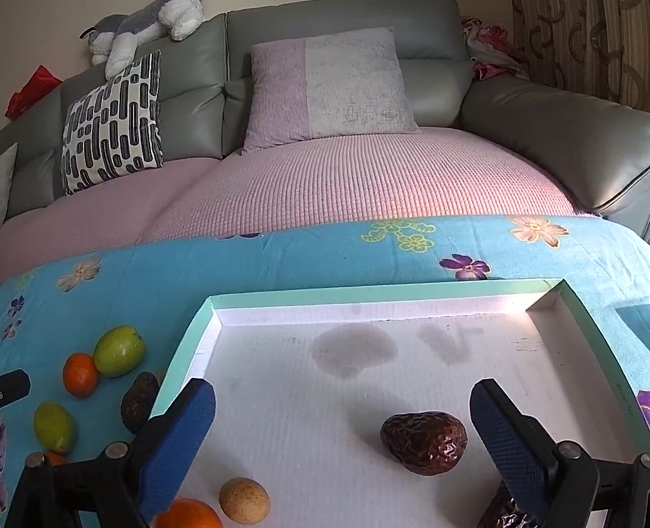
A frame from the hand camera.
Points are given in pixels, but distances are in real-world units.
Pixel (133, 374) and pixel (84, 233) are 18.2 inches apart.
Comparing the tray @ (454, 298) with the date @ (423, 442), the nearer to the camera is the date.
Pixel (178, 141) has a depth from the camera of 34.4 inches.
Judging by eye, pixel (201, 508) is 4.6 inches from the camera.
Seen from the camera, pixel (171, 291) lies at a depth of 12.3 inches.
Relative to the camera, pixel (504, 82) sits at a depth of 28.8 inches.
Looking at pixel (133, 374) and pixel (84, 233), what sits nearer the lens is pixel (133, 374).
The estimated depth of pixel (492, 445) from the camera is 3.2 inches.
